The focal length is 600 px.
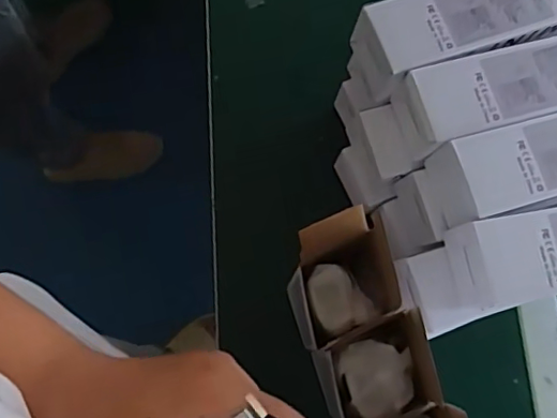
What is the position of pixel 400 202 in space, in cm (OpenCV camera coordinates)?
(11.3, -0.7, 55.4)

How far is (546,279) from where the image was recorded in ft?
1.372

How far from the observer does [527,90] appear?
0.457 meters

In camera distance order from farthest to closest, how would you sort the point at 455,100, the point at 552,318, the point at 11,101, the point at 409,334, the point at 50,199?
the point at 50,199, the point at 11,101, the point at 552,318, the point at 455,100, the point at 409,334

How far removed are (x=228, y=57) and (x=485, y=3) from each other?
299 mm

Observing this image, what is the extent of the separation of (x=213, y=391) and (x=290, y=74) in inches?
19.27

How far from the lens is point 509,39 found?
47.2 cm

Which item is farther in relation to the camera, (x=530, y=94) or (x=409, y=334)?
(x=530, y=94)

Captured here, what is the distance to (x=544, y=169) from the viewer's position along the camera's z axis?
43.8 cm

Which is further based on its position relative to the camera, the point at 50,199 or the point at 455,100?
the point at 50,199

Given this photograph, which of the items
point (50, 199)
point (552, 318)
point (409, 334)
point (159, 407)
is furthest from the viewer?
point (50, 199)

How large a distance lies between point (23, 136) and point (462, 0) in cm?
92.5

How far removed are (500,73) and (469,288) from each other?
17.0cm

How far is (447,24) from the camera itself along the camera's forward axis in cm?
46.8

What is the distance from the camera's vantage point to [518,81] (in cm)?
45.9

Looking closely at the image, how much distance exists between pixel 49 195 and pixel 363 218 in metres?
1.176

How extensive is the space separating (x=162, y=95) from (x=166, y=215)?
1.052 ft

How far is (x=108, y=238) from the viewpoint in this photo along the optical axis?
151.6cm

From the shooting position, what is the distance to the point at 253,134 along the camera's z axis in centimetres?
68.4

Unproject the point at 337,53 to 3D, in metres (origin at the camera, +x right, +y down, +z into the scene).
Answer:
(0.069, -0.180, 0.683)

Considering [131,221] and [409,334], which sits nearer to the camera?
[409,334]

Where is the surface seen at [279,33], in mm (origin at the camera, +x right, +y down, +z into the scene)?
(1, -201, 682)

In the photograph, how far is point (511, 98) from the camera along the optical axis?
1.493ft
